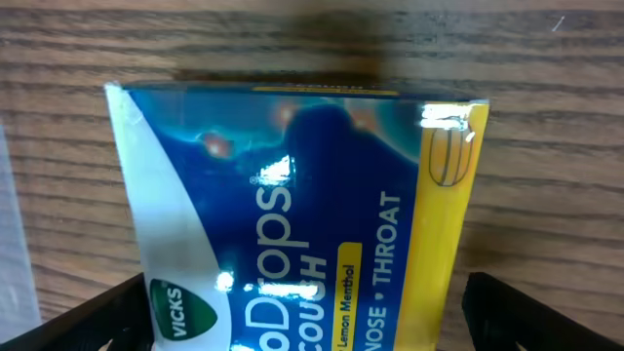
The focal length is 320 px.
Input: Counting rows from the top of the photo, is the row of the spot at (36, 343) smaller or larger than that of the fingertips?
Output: larger
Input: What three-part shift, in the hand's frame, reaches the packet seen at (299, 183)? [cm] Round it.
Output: left by 0 centimeters, then up by 4 centimeters, then back by 1 centimeter
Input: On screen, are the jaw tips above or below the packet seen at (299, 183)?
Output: below
